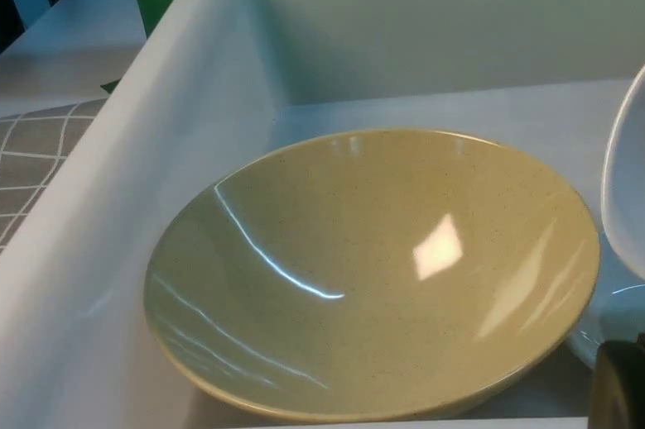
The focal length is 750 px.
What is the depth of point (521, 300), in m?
0.39
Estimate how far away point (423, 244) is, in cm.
44.8
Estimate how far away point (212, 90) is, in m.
0.49
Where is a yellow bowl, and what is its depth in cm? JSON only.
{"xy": [369, 281], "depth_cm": 44.4}
